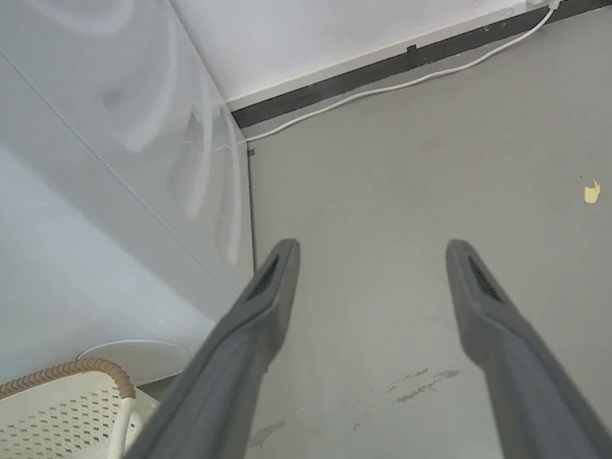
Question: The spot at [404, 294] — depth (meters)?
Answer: Around 0.475 m

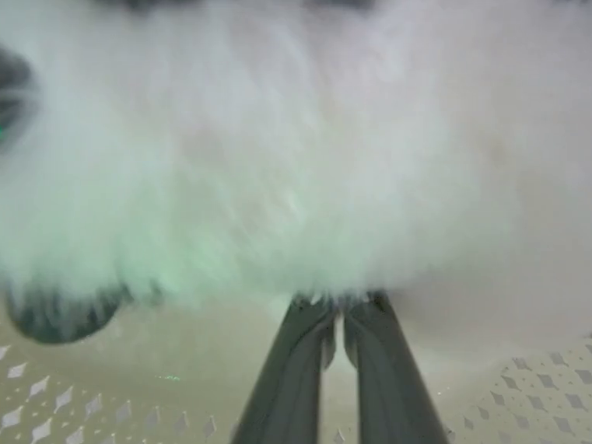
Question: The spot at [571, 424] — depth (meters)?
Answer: Around 0.149 m

